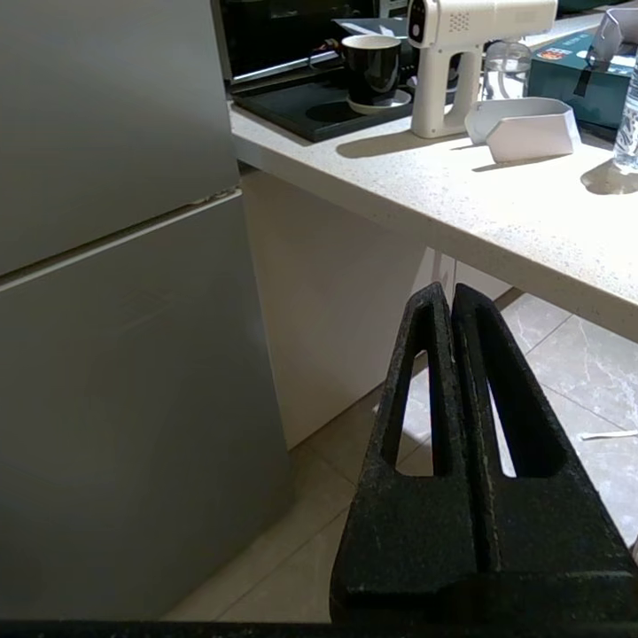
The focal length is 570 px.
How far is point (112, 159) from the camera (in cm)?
64.7
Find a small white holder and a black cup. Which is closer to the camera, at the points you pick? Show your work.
Small white holder: pixel (526, 127), depth ≈ 71.8 cm
Black cup: pixel (369, 51), depth ≈ 80.8 cm
Depths: 71.8 < 80.8
Closer to the camera: small white holder
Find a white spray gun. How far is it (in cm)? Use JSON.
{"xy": [452, 25], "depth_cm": 72.0}
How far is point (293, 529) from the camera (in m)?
1.18
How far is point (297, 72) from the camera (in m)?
0.98
